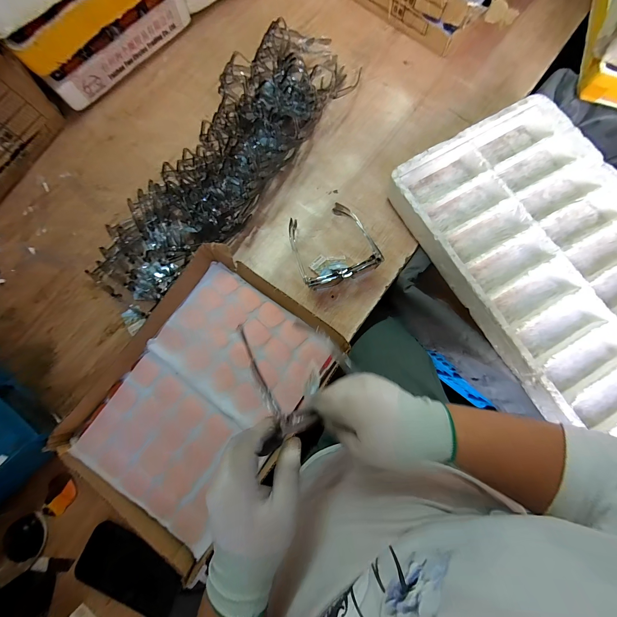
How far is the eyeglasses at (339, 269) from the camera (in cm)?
51.8
